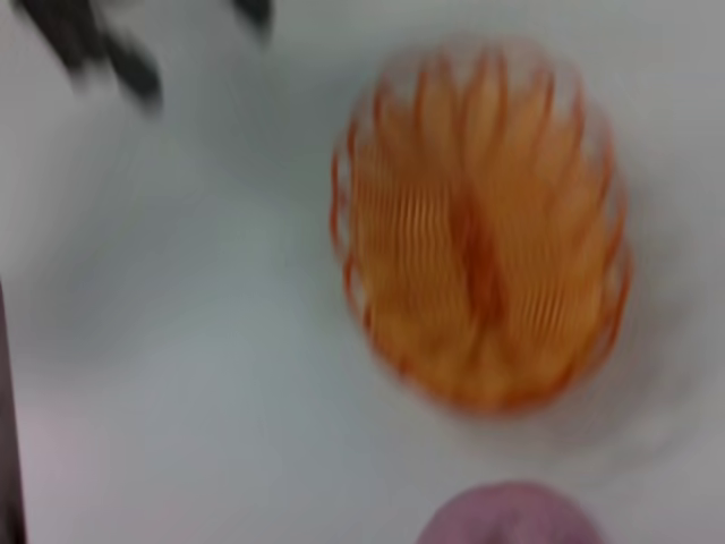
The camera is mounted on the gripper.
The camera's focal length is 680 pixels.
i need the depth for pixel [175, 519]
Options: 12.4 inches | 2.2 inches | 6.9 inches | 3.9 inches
12.4 inches
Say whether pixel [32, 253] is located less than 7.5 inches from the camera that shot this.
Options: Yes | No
No
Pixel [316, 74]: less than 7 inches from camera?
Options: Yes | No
No
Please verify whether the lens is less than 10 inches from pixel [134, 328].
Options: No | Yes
No
